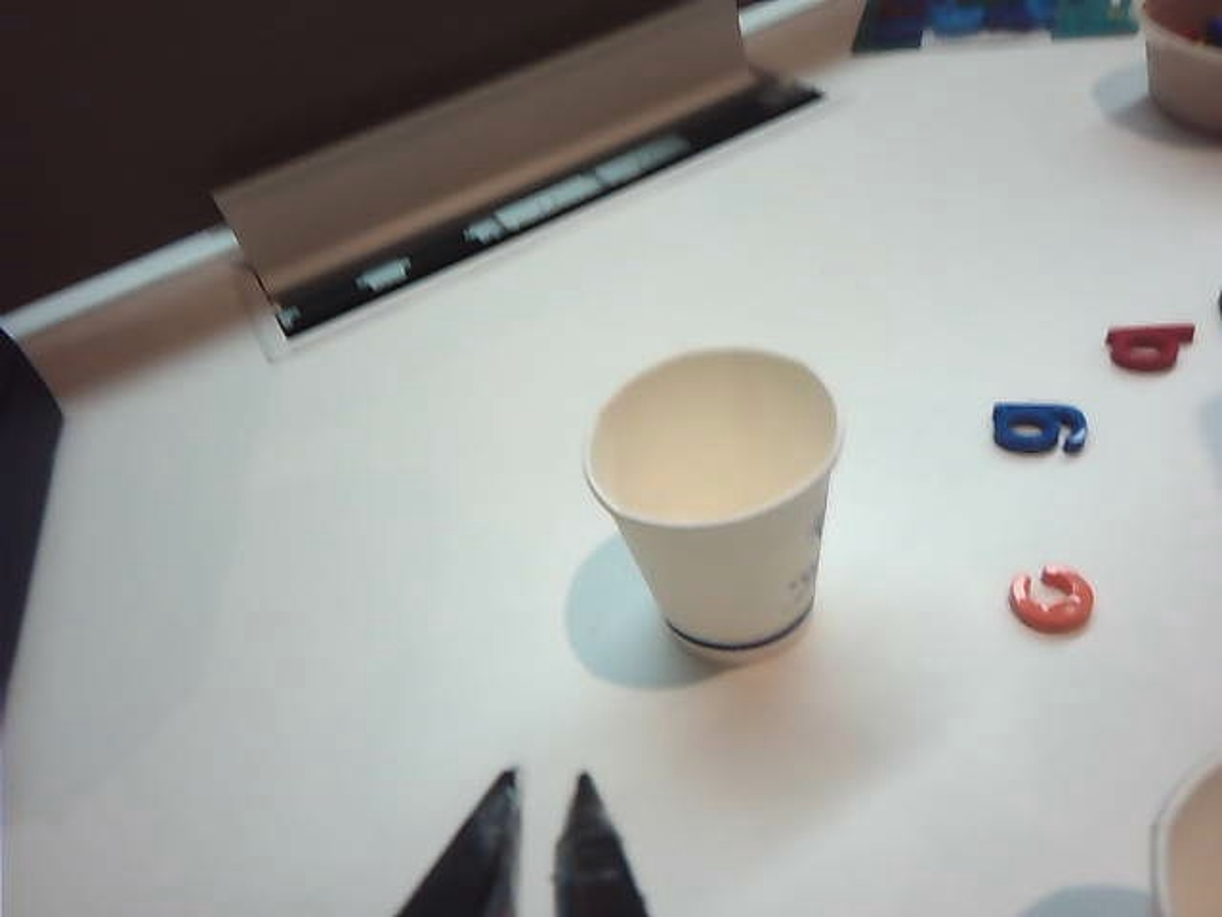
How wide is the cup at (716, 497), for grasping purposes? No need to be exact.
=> 65 mm
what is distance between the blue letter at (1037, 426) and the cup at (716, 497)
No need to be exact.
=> 133 mm
